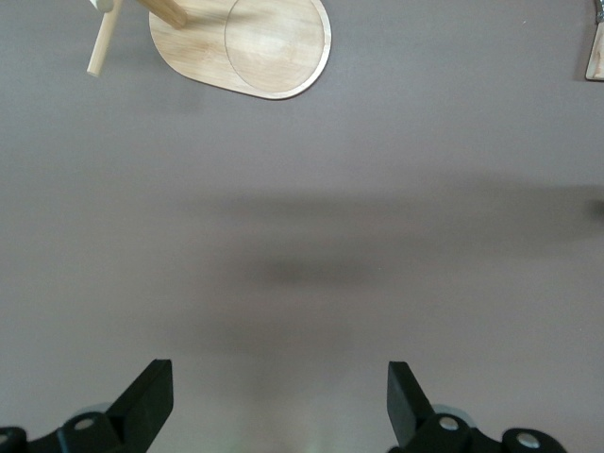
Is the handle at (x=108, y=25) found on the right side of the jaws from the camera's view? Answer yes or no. No.
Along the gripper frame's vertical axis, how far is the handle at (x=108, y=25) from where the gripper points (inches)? Up: 8.7 inches.
